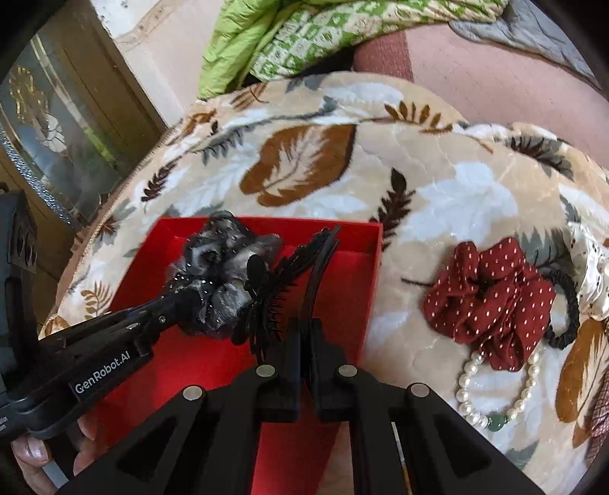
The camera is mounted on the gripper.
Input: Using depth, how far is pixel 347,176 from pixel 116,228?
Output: Around 42.0 centimetres.
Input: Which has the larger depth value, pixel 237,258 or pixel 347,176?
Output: Pixel 347,176 is farther.
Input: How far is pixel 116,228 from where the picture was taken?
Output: Its depth is about 34.4 centimetres.
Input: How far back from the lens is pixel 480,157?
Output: Its depth is about 16.3 centimetres.
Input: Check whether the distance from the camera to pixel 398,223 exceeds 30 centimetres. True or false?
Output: False
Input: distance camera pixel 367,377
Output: Its depth is about 7.2 centimetres.
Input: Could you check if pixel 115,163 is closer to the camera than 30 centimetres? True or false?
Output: False
